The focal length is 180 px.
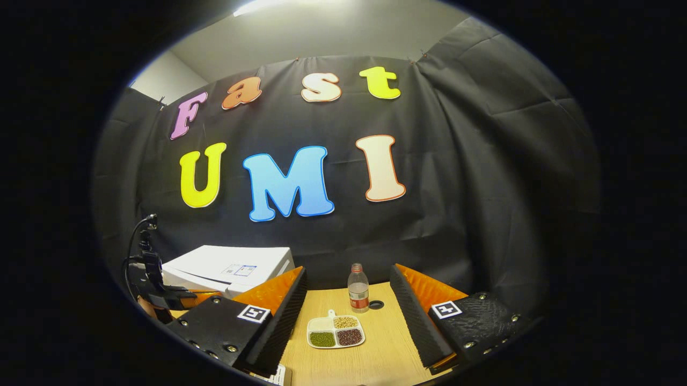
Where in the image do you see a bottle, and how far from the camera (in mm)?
(358, 288), 424 mm

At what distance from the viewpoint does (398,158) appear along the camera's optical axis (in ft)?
2.27

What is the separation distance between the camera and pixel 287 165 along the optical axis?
0.64 m

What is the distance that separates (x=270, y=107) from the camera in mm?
624

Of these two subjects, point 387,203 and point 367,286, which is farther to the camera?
point 387,203

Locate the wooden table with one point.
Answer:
(386, 348)

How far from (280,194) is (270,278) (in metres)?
0.38

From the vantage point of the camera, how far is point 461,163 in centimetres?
60.4

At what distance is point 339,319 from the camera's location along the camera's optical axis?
0.38 metres

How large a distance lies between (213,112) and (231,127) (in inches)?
7.95

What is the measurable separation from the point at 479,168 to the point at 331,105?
70.3 cm

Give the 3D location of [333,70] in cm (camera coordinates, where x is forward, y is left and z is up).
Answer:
(67.5, 6.6, 75.8)

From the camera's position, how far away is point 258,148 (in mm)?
618

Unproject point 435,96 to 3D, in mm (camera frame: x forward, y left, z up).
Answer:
(662, -466, 590)

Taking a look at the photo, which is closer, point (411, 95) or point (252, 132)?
point (252, 132)

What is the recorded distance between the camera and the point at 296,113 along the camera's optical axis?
0.64 metres

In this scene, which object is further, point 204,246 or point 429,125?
point 429,125

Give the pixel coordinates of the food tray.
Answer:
(335, 332)

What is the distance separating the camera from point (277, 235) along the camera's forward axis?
2.043ft

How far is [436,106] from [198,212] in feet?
4.18
